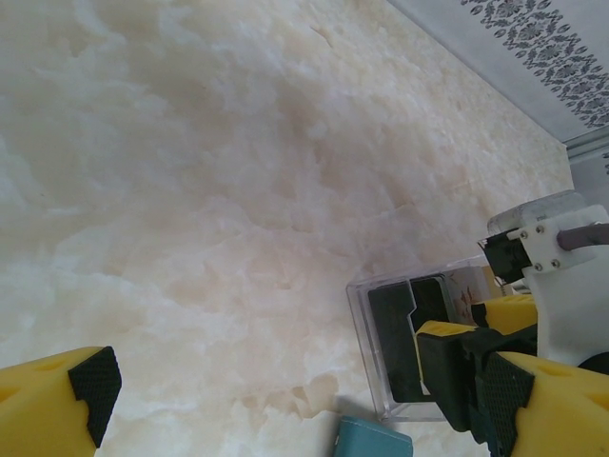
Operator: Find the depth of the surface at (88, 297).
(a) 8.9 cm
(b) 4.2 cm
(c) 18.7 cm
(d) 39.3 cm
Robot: c
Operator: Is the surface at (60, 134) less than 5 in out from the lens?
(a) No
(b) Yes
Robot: a
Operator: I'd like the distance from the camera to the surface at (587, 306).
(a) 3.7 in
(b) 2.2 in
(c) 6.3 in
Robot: c
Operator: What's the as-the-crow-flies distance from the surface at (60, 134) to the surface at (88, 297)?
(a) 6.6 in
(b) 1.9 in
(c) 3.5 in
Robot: c
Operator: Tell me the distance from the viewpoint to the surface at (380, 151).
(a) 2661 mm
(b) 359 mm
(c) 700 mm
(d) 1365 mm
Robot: b
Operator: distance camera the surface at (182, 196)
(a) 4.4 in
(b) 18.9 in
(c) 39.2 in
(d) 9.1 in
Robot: d
